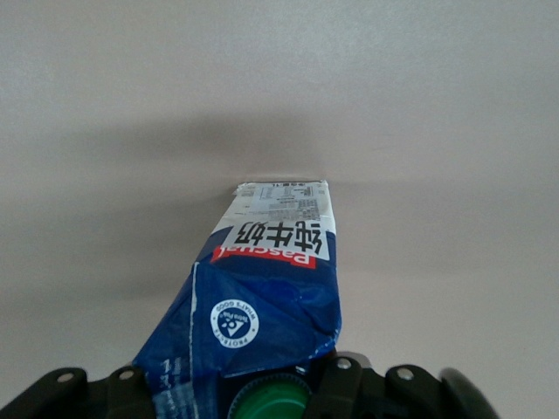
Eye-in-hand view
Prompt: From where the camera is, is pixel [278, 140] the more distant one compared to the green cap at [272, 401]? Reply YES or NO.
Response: YES

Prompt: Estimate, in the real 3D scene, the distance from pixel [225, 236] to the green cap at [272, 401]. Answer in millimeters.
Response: 80 millimetres

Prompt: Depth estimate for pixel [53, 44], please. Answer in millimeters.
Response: 243 millimetres

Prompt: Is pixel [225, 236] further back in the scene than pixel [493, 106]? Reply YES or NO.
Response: NO

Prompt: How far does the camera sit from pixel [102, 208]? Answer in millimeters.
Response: 287 millimetres

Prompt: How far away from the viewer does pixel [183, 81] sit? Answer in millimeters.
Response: 254 millimetres

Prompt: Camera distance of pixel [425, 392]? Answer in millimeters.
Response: 98 millimetres

